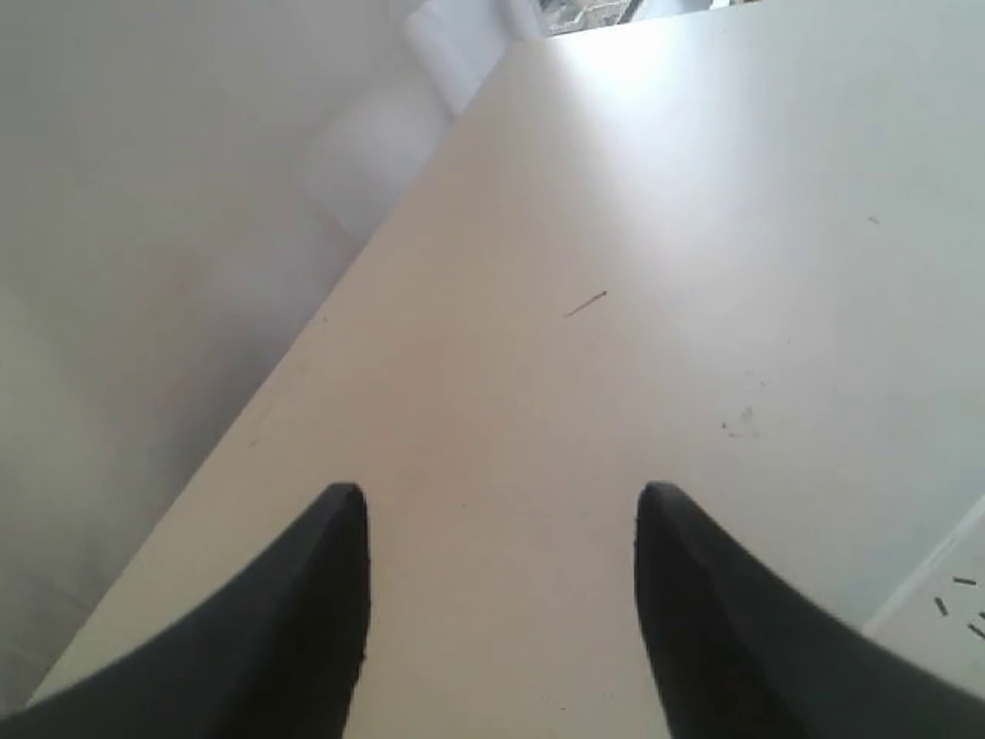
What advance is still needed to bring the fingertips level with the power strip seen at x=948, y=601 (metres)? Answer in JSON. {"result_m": 0.133}
